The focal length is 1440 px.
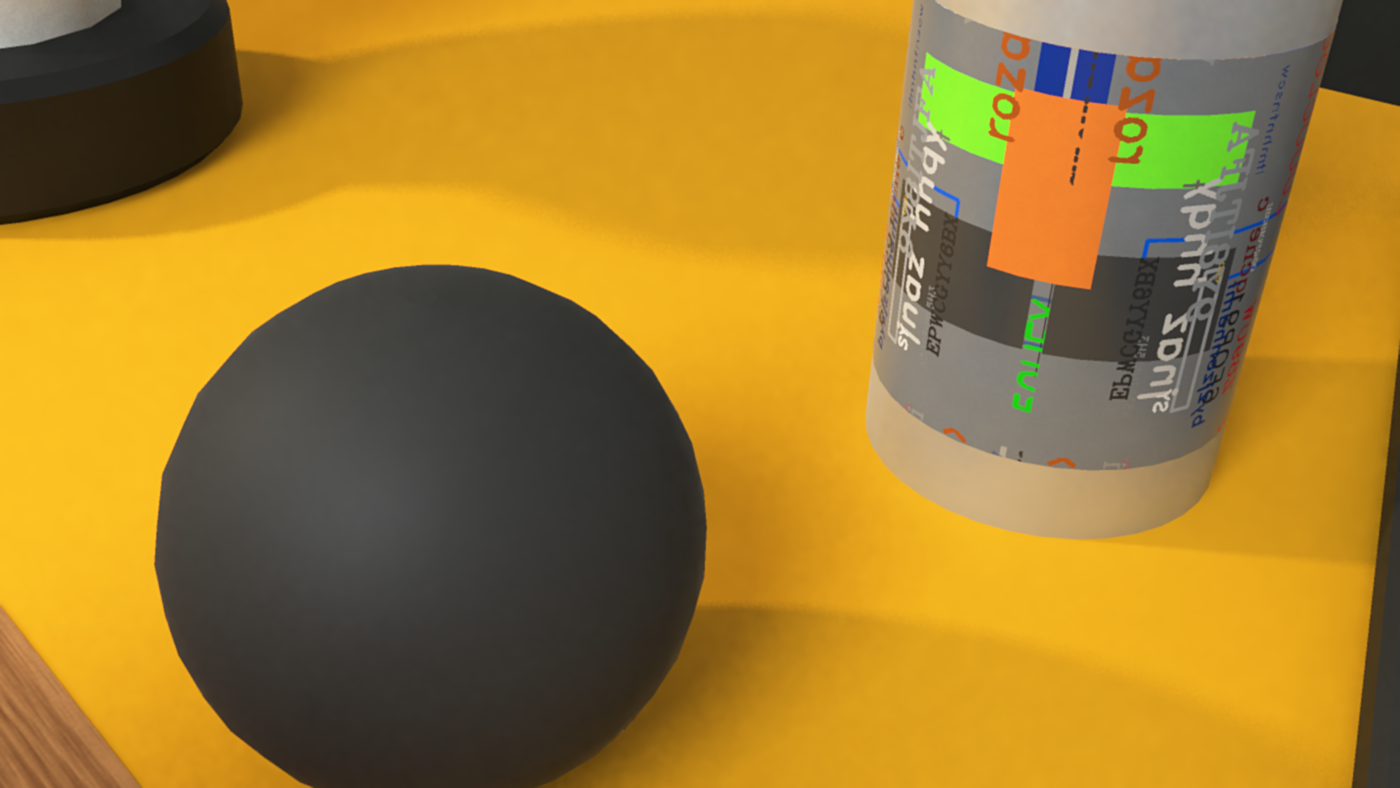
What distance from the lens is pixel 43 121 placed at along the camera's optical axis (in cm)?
33.4

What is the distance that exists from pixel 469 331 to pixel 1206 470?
152 millimetres

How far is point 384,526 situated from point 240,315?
17.1 cm

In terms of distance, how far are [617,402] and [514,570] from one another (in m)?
0.025

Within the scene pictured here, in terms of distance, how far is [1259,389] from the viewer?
0.302 meters

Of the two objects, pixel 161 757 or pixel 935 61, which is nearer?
pixel 161 757

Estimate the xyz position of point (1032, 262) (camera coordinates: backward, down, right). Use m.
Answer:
(-0.231, -0.021, 0.053)

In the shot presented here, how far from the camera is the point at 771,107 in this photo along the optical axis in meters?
0.428

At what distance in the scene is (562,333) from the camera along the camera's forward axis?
17.7cm

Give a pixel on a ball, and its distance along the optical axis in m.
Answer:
[430, 534], 0.158 m

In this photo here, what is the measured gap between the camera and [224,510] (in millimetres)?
163

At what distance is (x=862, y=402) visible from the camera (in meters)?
0.292

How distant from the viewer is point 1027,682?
8.85 inches

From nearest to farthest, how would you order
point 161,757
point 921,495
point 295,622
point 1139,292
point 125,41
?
point 295,622
point 161,757
point 1139,292
point 921,495
point 125,41

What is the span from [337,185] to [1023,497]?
8.02 inches

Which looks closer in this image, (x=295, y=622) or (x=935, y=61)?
(x=295, y=622)

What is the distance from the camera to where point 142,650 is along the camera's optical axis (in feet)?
0.734

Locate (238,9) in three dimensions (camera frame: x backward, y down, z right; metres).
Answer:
(-0.487, -0.130, -0.156)
